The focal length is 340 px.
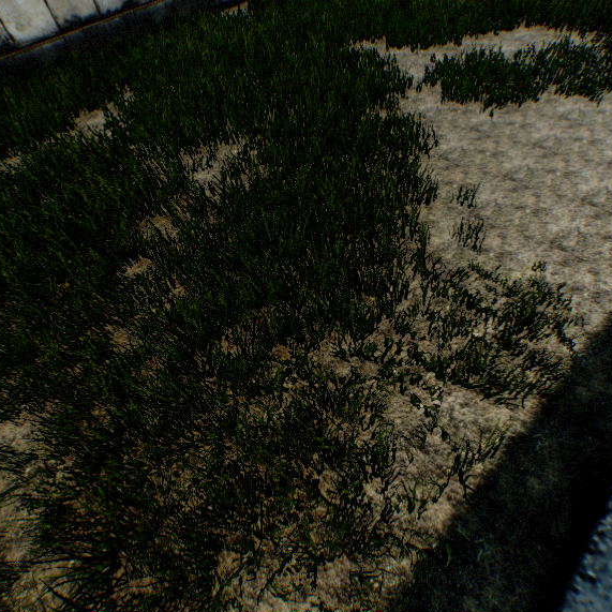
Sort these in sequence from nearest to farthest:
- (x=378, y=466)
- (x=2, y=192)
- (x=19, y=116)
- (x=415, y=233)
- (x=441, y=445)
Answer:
(x=378, y=466), (x=441, y=445), (x=415, y=233), (x=2, y=192), (x=19, y=116)

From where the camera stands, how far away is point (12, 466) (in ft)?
9.66

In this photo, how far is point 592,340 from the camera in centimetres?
341

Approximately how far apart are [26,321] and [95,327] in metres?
1.04

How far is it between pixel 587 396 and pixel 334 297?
2.48 metres

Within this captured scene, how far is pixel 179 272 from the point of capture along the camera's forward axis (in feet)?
14.3

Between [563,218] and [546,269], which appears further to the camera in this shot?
[563,218]

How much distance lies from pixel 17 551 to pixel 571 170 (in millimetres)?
7642

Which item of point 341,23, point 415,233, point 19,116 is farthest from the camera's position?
point 341,23

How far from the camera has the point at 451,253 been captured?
427 centimetres

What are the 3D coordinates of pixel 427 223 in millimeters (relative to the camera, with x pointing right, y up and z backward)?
(1613, 1098, -4633)

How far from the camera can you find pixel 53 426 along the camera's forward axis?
3384 millimetres

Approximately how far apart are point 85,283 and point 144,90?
211 inches

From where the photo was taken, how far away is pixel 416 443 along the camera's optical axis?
118 inches

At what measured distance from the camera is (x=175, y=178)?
556 centimetres

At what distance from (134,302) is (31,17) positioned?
9.98 m

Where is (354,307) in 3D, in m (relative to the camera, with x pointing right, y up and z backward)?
(0.49, -0.01, -3.49)

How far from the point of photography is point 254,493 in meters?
2.67

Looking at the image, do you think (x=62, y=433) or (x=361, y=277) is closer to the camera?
(x=62, y=433)

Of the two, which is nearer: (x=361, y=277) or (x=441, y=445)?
(x=441, y=445)

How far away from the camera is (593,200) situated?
4.58 meters

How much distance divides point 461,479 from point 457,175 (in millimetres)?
4268

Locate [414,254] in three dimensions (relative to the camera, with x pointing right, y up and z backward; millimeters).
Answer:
(1204, 571, -3864)
